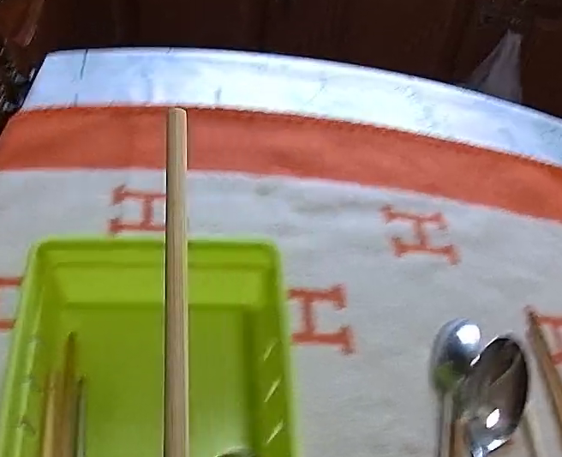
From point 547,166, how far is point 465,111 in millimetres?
91

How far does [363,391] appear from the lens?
0.260 meters

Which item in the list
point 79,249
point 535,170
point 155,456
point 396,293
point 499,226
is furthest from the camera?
point 535,170

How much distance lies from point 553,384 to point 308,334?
6.28 inches

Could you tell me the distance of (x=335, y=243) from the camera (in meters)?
0.324

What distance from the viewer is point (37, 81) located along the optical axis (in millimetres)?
410

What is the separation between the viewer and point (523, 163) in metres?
0.438

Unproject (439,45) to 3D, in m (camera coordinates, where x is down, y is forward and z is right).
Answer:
(-0.355, 0.925, 0.305)

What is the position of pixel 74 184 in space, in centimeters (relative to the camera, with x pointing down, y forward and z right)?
(-3.2, 32.3, -13.1)

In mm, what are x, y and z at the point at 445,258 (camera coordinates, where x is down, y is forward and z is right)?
(15, 335, 108)

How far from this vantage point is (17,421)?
184 millimetres

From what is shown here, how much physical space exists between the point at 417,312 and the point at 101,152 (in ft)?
0.754

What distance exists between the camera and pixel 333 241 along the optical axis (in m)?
0.325

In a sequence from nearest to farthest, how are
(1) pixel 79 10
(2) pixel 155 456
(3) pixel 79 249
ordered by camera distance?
(2) pixel 155 456 → (3) pixel 79 249 → (1) pixel 79 10

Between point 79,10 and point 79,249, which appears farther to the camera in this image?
point 79,10

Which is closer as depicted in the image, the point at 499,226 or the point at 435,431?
the point at 435,431

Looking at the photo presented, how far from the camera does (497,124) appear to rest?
0.482 meters

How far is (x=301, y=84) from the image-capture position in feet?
1.481

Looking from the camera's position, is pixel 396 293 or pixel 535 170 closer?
pixel 396 293

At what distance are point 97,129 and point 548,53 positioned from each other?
3.030 feet

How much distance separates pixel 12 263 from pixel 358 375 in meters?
0.203

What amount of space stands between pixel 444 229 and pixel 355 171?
74 mm

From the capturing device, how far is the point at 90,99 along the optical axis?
39.6 centimetres
